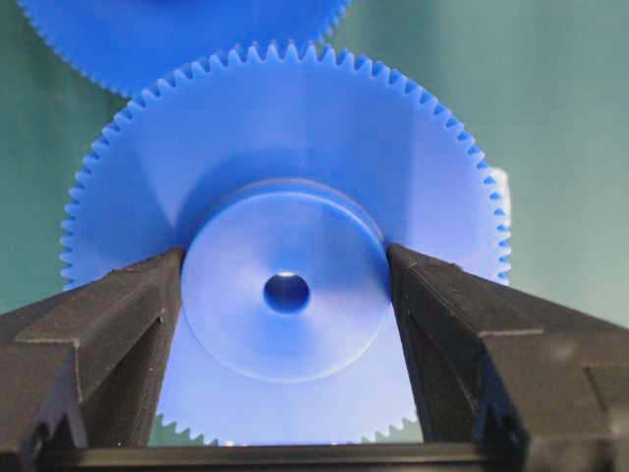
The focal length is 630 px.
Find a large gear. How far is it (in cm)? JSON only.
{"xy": [273, 161], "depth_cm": 15.6}
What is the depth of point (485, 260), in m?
0.166
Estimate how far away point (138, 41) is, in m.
0.262
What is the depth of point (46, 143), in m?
0.314
